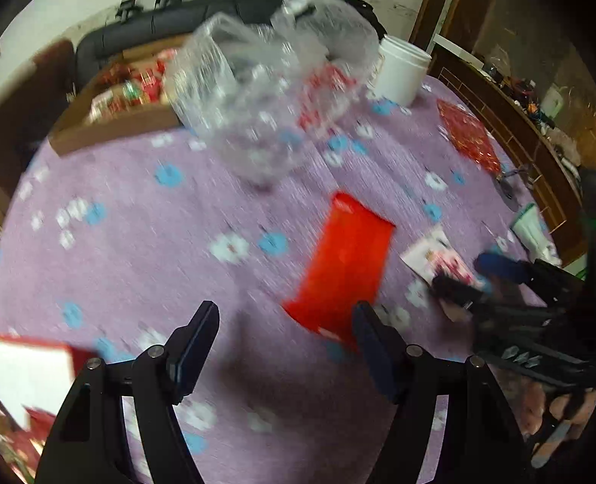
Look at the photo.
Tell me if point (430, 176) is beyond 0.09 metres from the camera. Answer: yes
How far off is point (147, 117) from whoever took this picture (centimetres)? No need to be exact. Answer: approx. 19 centimetres
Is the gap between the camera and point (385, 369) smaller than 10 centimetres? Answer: yes
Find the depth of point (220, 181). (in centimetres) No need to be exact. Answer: approx. 19 centimetres
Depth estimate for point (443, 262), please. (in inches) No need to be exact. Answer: approx. 7 inches
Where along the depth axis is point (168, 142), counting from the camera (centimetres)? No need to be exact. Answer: approx. 20 centimetres
